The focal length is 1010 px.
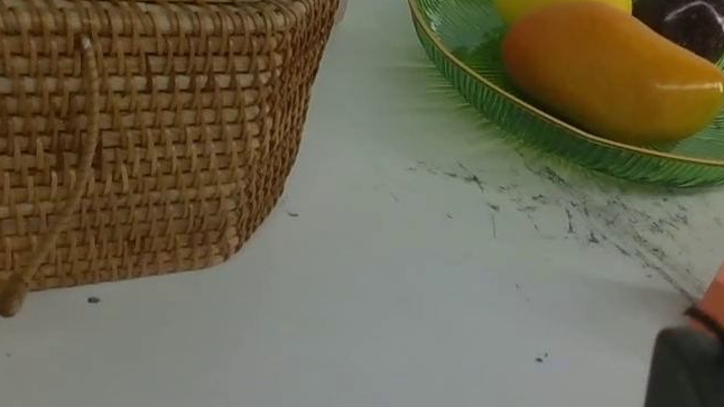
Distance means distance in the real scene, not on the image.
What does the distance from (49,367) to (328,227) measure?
5.42 inches

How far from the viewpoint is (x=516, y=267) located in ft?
1.47

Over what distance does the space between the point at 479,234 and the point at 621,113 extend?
0.384 ft

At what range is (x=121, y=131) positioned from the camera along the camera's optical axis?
33.2cm

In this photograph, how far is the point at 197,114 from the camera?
0.34 metres

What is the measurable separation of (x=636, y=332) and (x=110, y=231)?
221 millimetres

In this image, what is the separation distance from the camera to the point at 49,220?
1.134ft

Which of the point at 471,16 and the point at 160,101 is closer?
the point at 160,101

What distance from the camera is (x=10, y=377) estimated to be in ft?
1.13

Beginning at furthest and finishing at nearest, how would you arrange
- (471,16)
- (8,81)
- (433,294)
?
(471,16) > (433,294) > (8,81)

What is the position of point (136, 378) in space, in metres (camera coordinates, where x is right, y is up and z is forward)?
(-0.079, -0.061, 0.357)

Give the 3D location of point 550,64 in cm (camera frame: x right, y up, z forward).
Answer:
(9.9, 7.3, 53.4)

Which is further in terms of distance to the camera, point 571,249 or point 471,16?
point 471,16

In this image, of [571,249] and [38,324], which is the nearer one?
[38,324]

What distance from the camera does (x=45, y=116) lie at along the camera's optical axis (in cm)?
31.6

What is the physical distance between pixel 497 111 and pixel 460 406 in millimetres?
187

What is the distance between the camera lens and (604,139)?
48.4cm

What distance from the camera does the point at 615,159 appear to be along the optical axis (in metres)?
0.50

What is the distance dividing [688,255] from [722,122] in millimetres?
130

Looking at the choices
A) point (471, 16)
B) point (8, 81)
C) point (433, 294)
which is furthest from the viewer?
point (471, 16)

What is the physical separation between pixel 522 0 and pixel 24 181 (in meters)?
0.34

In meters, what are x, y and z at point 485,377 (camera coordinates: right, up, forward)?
(0.047, -0.066, 0.393)

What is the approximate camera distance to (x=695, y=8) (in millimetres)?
581
